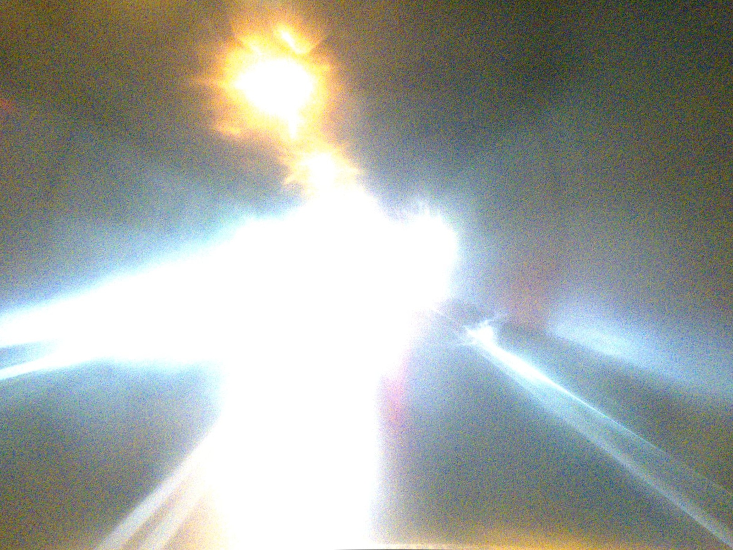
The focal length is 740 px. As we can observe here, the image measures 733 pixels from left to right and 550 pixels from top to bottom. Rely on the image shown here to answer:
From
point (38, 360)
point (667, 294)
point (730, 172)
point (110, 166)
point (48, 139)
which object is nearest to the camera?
point (730, 172)

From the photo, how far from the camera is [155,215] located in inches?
870

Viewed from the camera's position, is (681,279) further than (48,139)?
No

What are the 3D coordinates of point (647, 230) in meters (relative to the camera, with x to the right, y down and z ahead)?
(4.03, -0.61, 10.48)

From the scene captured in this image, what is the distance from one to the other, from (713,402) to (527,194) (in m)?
10.9

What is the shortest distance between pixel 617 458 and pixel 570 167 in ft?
28.1

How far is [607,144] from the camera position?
11.5 m

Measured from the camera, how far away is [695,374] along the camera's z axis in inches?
326

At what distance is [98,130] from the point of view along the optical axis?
54.9 ft

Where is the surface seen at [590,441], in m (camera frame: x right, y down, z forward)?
(2.03, 1.43, 6.64)

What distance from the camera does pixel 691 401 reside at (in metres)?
7.70

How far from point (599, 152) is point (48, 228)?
35.4ft

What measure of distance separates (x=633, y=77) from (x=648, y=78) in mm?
456

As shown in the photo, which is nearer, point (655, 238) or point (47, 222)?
point (655, 238)

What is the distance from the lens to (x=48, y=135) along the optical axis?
1459 centimetres

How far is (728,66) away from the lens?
762 cm

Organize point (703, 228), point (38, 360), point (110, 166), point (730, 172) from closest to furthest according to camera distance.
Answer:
point (730, 172)
point (703, 228)
point (38, 360)
point (110, 166)

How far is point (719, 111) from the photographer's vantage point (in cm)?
784

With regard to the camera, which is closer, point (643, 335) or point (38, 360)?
point (643, 335)

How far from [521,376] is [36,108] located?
31.7 feet

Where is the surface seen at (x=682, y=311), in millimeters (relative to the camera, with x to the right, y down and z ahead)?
(3868, 433, 8925)

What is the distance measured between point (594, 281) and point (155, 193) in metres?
13.9

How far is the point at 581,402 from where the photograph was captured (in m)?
7.79
